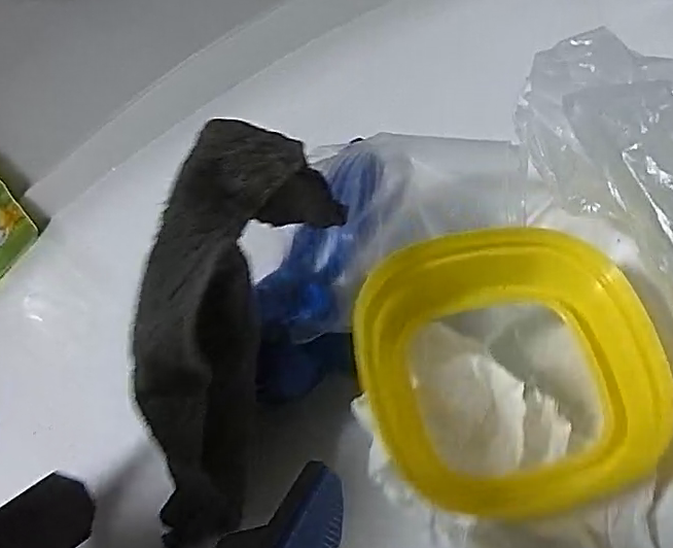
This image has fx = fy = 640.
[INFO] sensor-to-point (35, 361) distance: 15 in
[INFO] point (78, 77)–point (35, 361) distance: 10 in
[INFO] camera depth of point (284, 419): 9 in
